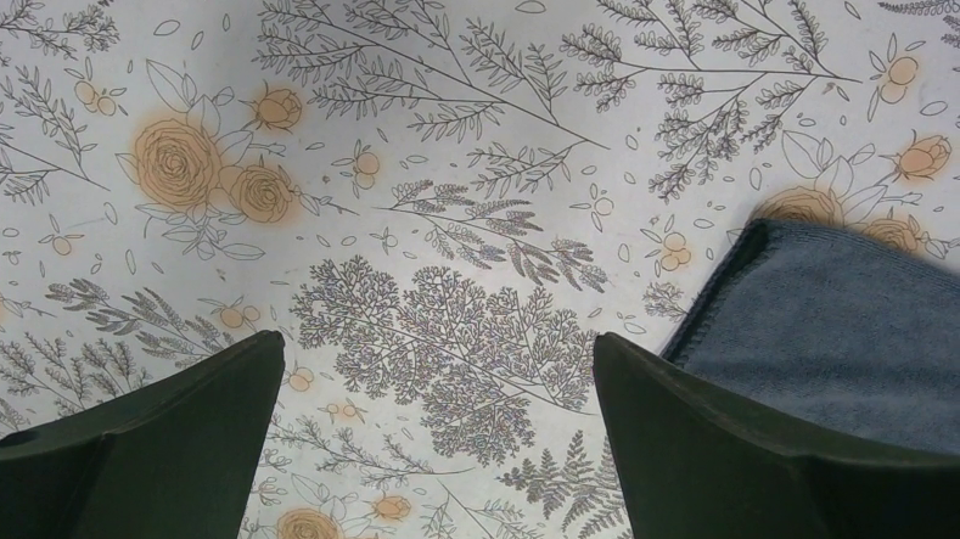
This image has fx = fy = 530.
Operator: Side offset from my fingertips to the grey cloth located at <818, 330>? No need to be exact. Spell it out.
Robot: Eighteen centimetres right.
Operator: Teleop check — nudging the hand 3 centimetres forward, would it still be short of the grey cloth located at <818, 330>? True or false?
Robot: True.
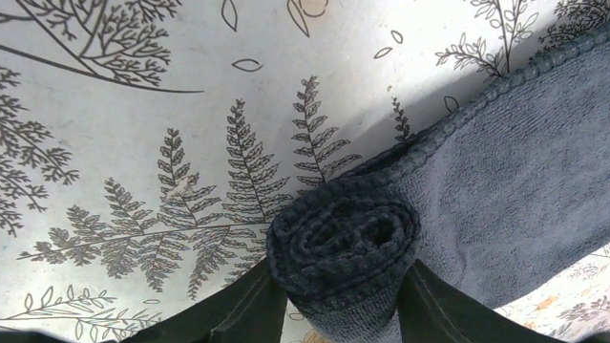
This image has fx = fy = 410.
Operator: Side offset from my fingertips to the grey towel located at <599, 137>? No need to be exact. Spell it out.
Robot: Ten centimetres right.
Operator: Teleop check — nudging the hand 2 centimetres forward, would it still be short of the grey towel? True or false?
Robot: True.
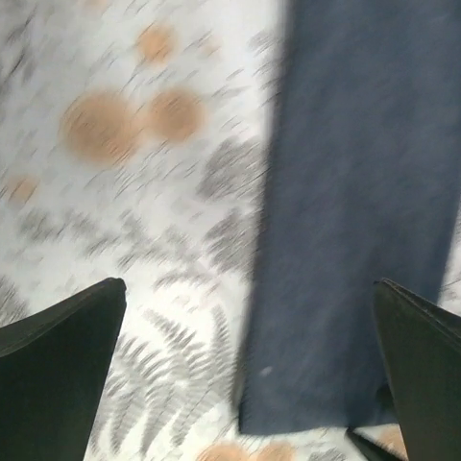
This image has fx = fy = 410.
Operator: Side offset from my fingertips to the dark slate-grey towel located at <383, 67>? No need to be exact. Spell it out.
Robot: Nine centimetres right.
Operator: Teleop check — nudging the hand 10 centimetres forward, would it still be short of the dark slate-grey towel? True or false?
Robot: True.
